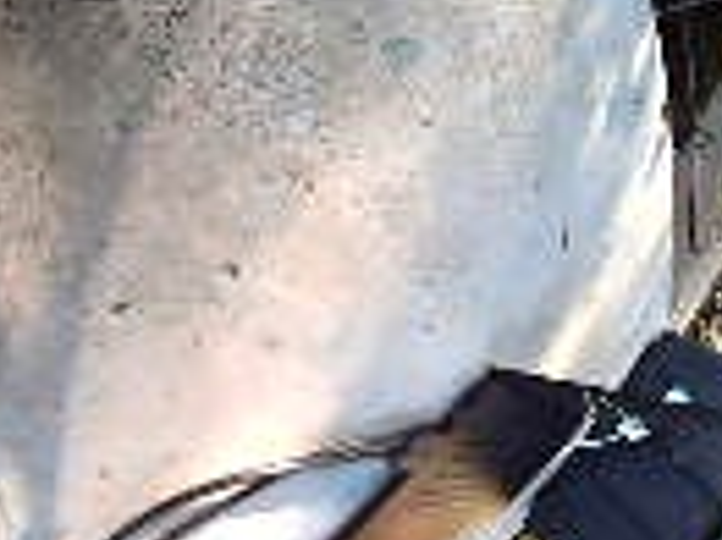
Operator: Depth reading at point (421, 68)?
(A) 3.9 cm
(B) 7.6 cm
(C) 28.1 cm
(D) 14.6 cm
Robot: D
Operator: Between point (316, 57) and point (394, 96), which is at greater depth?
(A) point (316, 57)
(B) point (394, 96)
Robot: B
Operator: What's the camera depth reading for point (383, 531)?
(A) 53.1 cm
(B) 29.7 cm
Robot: B
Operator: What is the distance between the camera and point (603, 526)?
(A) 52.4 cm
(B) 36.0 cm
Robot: A
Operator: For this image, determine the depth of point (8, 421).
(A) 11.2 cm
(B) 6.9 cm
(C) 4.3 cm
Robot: A
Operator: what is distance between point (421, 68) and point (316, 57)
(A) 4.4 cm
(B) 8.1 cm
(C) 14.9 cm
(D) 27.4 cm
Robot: A
